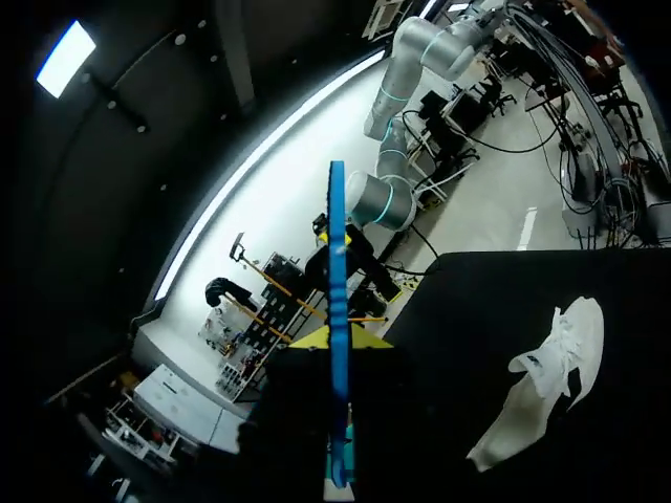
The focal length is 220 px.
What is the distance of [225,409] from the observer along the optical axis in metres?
2.187

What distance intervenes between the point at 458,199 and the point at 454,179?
0.659 m

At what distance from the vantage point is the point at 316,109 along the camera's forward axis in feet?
10.520

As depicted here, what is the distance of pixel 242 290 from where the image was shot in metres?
2.442

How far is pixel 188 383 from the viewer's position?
7.147 ft

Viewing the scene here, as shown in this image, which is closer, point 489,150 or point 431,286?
point 431,286

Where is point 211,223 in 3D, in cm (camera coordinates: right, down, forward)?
(-196.1, -34.4, 293.2)

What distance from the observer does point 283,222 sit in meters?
3.112

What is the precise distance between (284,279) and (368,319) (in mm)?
1140

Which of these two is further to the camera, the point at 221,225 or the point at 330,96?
the point at 330,96

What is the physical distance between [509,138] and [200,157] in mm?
4358

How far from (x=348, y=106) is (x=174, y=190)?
10.467ft

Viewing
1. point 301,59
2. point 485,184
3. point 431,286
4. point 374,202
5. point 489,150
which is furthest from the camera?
point 301,59

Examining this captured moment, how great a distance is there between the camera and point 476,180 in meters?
2.310

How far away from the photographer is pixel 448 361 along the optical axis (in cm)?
40.1

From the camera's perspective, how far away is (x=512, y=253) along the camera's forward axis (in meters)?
0.420

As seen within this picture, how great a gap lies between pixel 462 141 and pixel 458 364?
371.0cm

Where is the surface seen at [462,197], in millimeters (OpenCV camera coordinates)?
(1523, -610, 2411)

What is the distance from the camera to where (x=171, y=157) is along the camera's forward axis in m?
2.214

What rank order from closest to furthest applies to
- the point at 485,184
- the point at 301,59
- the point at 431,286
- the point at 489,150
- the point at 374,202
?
the point at 374,202
the point at 431,286
the point at 485,184
the point at 489,150
the point at 301,59

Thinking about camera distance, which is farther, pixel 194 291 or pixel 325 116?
pixel 325 116

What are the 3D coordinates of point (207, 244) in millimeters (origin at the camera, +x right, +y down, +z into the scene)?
(-2030, -26, 2925)

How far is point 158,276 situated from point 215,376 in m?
1.809
